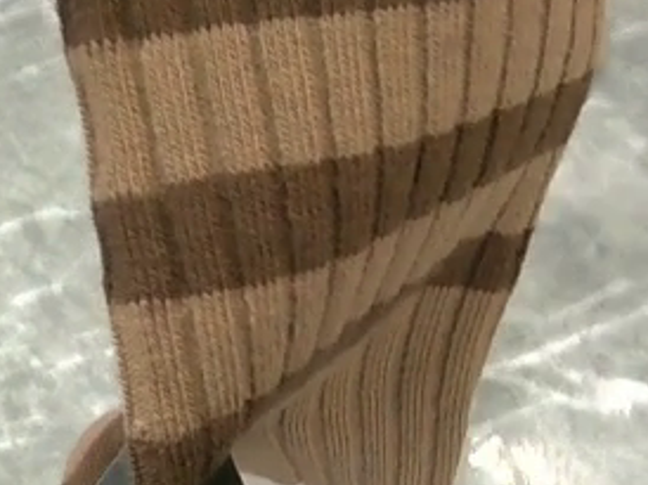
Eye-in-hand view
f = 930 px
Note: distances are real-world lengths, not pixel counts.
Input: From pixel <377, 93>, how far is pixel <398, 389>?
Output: 6.6 cm.
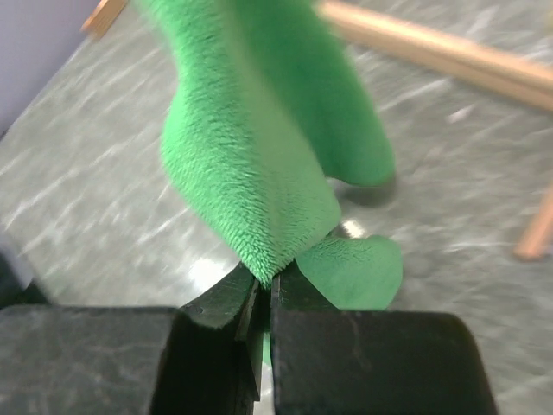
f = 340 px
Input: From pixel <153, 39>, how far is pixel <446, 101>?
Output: 38.7 cm.
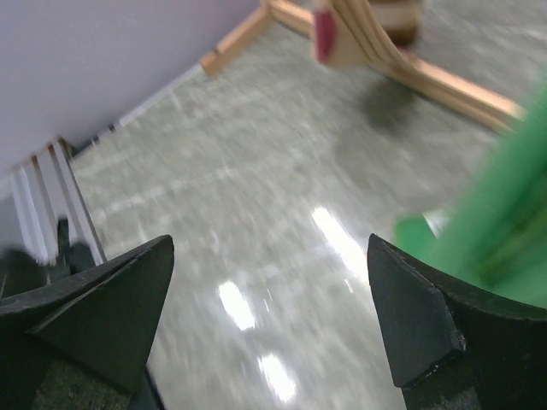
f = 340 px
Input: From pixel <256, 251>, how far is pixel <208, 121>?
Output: 19.9 cm.
